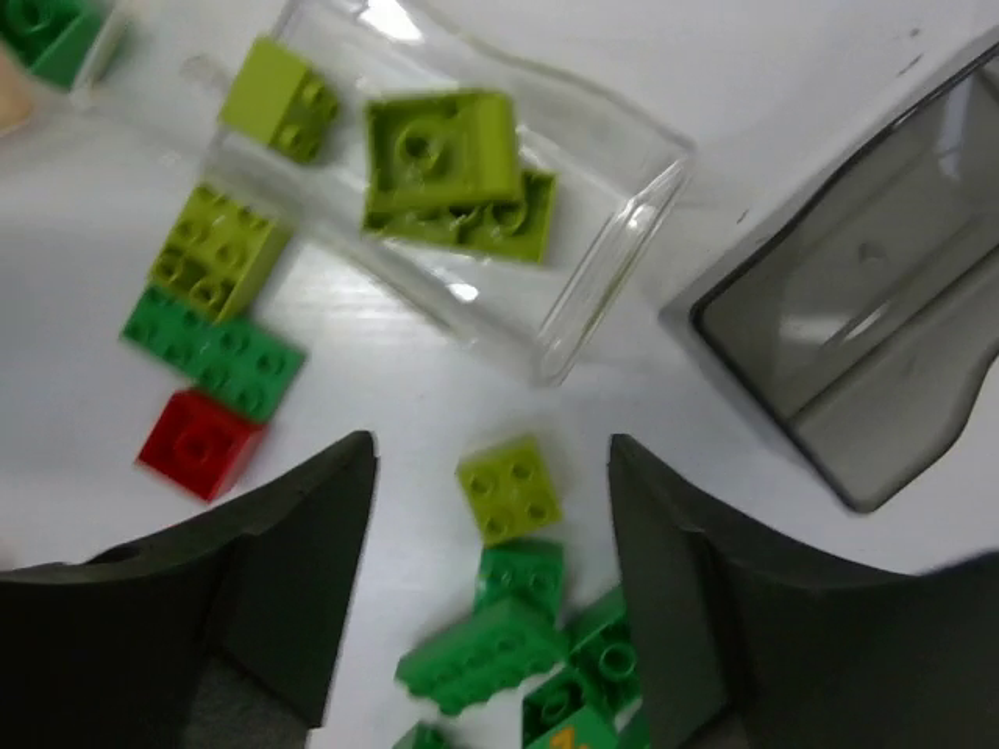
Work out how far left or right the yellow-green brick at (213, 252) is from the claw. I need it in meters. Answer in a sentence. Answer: The horizontal offset in the image from the tool tip to the yellow-green brick at (213, 252) is 0.102 m to the left.
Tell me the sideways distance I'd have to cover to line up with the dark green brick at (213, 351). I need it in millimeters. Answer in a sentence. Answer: Seen from the wrist camera, the dark green brick at (213, 351) is offset from the fingertips by 108 mm to the left.
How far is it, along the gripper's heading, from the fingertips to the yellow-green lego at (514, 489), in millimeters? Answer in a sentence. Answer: In the pointing direction, the distance still to close between the jaws and the yellow-green lego at (514, 489) is 30 mm.
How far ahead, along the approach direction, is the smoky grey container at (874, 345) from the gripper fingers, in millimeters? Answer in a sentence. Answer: Counting only the direction the gripper points, the smoky grey container at (874, 345) is ahead of the jaw tips by 77 mm.
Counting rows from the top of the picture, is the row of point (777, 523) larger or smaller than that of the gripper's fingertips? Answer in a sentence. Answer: The row number is larger for point (777, 523).
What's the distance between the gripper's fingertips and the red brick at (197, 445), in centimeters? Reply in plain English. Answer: Straight-line range from the fingertips to the red brick at (197, 445): 13.5 cm.
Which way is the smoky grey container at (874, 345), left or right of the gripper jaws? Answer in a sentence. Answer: Horizontally, the smoky grey container at (874, 345) is offset from the gripper to the right.
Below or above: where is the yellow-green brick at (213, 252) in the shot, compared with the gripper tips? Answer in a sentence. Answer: In the shot, the yellow-green brick at (213, 252) is above the gripper tips.
